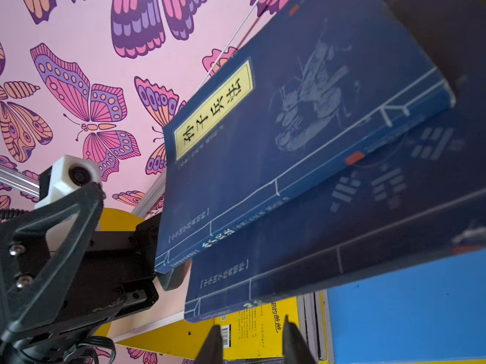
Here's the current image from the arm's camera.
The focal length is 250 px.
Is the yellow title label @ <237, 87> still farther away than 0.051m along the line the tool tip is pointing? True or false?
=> True
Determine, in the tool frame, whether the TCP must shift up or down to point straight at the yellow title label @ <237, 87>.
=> Up
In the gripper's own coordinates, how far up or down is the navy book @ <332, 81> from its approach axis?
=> Up: 0.082m
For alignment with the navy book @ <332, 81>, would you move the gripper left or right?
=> Right
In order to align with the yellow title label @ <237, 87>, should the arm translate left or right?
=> Left
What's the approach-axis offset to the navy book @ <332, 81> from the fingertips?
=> About 0.055m
